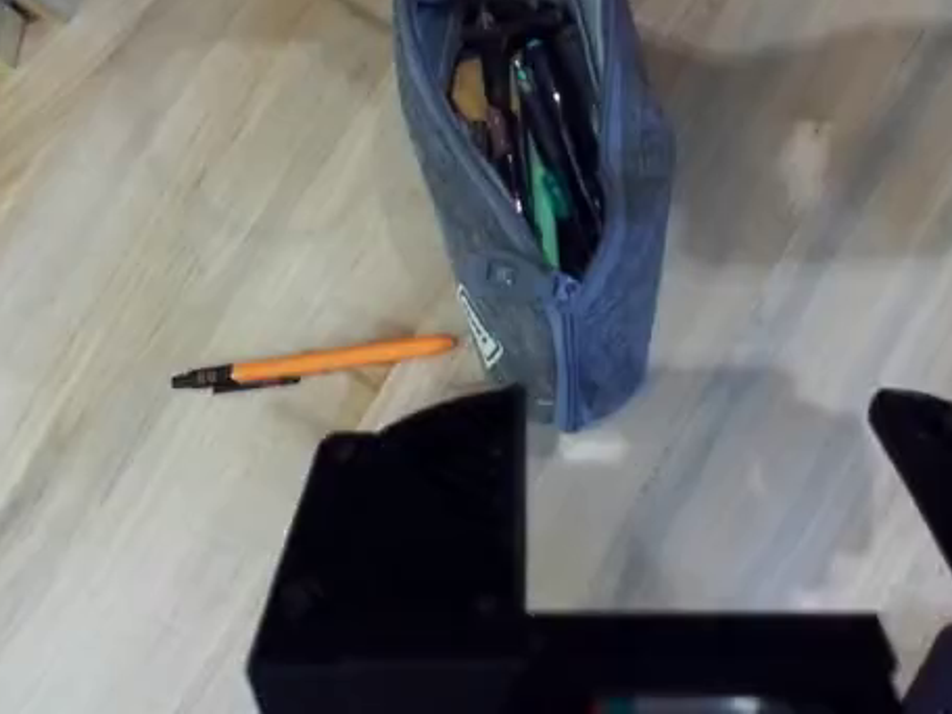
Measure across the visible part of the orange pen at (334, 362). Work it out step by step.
Physical size ≈ 14.5 cm
Opposite edges: (174, 387), (455, 344)
Size in pixels = √((455 − 174)² + (387 − 344)²) = 284 px
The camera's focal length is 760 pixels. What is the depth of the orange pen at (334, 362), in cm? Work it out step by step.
Distance from the camera = focal length × physical size ÷ size in pixels = 760 × 14.5 ÷ 284 = 38.8 cm
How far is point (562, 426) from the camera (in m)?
0.341
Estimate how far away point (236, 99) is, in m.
0.412
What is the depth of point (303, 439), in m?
0.386
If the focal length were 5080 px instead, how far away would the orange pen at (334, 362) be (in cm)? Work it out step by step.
Distance from the camera = focal length × physical size ÷ size in pixels = 5080 × 14.5 ÷ 284 = 259.4 cm
